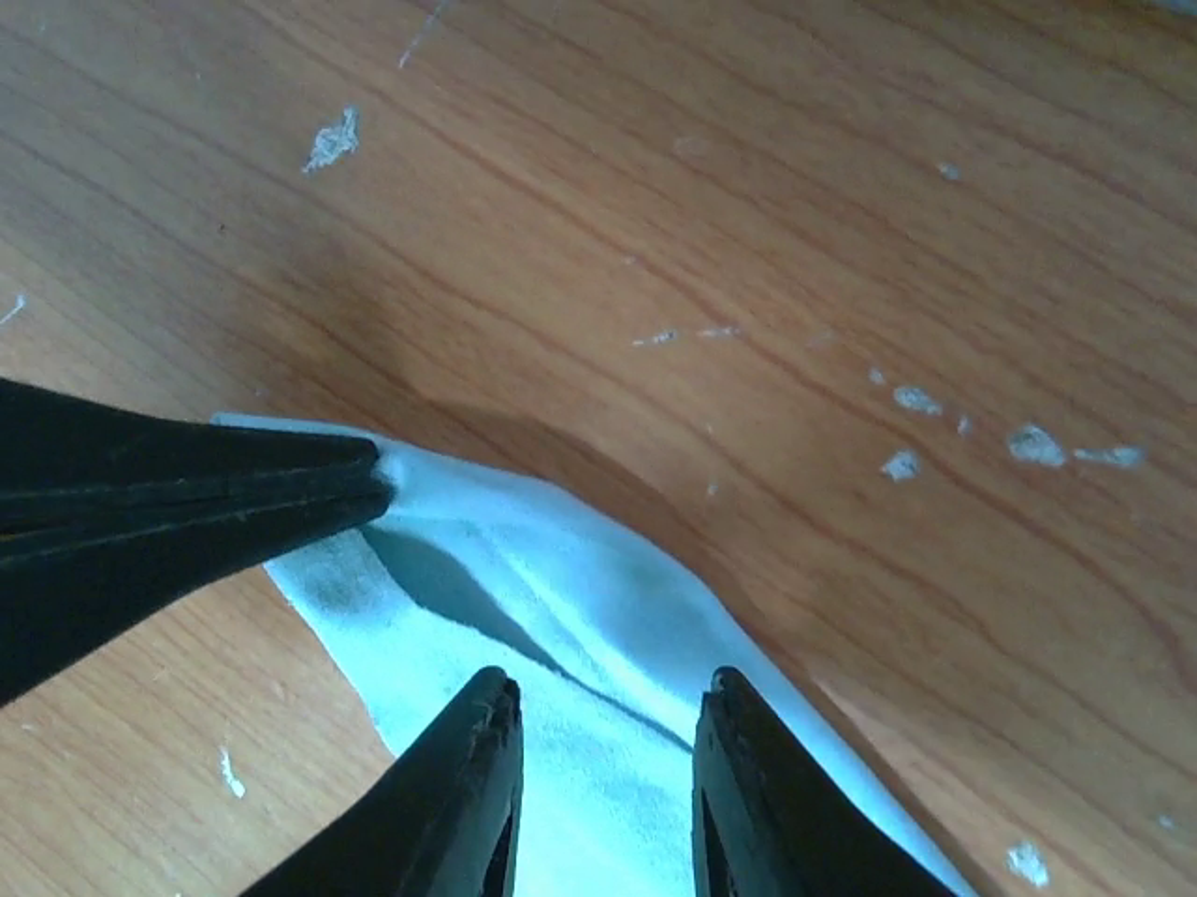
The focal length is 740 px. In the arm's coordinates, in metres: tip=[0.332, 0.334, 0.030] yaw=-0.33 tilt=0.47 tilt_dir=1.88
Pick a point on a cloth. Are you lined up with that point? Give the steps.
Cloth: pixel (489, 569)
Where the gripper would land: (639, 649)
Error right in the picture ≈ -0.025 m
Error up in the picture ≈ 0.011 m
Picture right, in the arm's axes = (cos(yaw), sin(yaw)) = (cos(-0.33), sin(-0.33)) = (0.946, -0.324)
Picture up, in the arm's axes = (-sin(yaw), cos(yaw)) = (0.324, 0.946)
Move = error right * picture right + error up * picture up = -0.025 * (0.946, -0.324) + 0.011 * (0.324, 0.946) = (-0.020, 0.019) m
Target = tip + move = (0.332, 0.334) + (-0.020, 0.019) = (0.312, 0.353) m
Length of the move = sqrt((-0.020)^2 + 0.019^2) = 0.028 m
Lined up (within 0.02 m)? 0.028 >= 0.02, so no
